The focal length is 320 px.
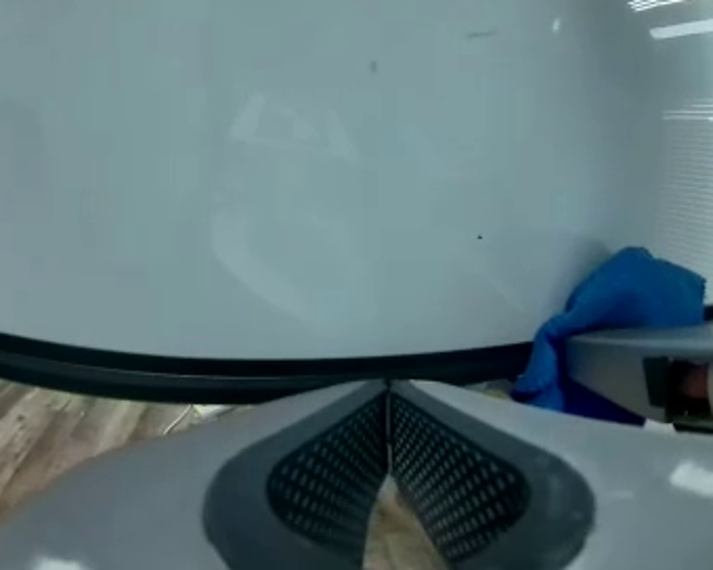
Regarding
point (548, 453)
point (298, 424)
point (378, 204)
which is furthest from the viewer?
point (378, 204)

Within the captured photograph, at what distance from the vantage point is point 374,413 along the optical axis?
0.102m

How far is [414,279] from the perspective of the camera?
11.8cm

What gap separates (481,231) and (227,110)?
0.338ft

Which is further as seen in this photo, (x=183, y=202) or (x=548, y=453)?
(x=183, y=202)

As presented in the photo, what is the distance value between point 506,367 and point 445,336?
0.140 feet

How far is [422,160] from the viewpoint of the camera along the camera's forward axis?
4.06 inches

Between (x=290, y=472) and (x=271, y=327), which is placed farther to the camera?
(x=271, y=327)

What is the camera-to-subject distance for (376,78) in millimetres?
89

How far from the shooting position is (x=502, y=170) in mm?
115

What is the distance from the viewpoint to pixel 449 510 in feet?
0.255

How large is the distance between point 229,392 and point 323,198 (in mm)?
74

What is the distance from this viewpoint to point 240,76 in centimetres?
7.8

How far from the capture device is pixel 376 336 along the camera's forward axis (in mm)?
121

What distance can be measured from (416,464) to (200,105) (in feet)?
0.413

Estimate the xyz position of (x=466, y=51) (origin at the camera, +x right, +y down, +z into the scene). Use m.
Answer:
(0.041, -0.087, 0.093)

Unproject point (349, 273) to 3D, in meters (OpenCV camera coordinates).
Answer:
(-0.003, -0.004, 0.109)

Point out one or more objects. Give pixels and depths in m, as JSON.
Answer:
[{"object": "cloth", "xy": [617, 317], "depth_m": 0.133}]
